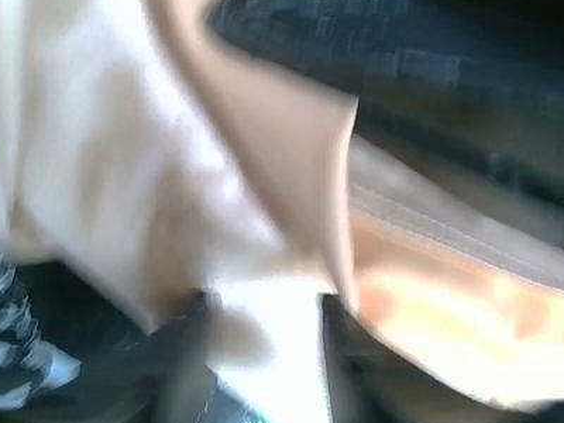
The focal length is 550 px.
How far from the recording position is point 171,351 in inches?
3.87

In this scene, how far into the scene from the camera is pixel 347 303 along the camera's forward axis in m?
0.148

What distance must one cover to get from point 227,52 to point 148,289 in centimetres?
6.3

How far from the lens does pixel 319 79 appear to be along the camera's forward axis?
10.5 centimetres

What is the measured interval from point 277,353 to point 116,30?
9.4cm

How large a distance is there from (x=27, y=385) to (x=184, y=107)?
0.082 metres

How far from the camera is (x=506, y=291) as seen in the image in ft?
0.546

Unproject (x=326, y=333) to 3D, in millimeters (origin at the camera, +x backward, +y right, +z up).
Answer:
(-131, 11, -29)

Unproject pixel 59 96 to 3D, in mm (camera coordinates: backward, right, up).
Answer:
(-123, -50, 26)

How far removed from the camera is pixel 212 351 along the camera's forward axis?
151mm

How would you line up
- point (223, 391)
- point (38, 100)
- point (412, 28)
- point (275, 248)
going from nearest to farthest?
point (412, 28)
point (38, 100)
point (275, 248)
point (223, 391)

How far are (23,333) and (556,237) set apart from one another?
0.409 ft

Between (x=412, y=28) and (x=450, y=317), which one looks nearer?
(x=412, y=28)

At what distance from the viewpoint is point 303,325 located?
0.155m

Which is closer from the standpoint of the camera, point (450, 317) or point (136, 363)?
point (136, 363)

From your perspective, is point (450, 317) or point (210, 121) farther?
point (450, 317)

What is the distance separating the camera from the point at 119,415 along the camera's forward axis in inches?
2.59

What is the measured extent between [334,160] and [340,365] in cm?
4.5

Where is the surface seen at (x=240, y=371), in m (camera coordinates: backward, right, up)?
(-0.155, -0.012, -0.046)

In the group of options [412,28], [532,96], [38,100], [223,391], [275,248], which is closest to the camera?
[532,96]

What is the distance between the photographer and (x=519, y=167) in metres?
0.091

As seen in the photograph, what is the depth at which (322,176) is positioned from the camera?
12.7 cm

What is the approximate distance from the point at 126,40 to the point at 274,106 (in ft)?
0.118
